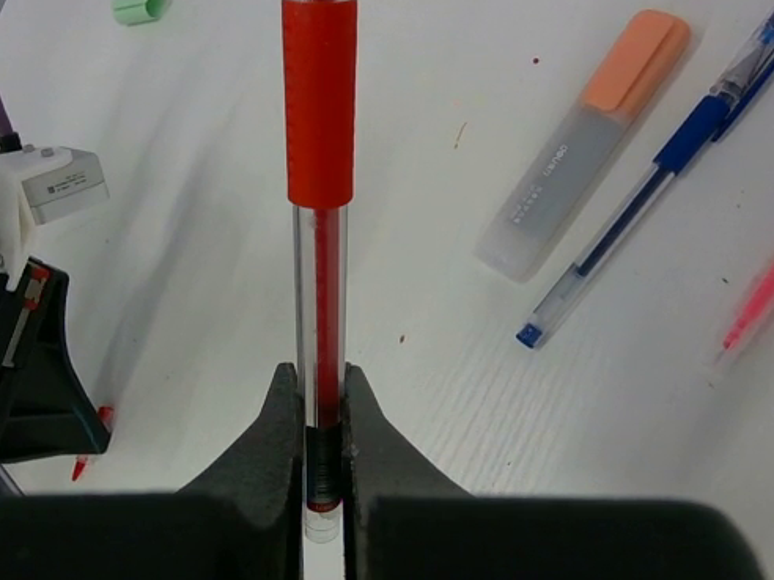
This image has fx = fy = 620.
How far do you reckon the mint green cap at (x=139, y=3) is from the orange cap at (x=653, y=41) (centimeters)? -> My estimate is 34.3 centimeters.
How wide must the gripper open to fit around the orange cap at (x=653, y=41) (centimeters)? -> It measures about 2.2 centimeters.
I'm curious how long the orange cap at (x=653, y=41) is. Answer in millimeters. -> That's around 42 millimeters.
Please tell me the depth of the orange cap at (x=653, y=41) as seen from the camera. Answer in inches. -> Looks like 9.0 inches.
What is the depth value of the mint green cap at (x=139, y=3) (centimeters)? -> Its depth is about 42.8 centimeters.
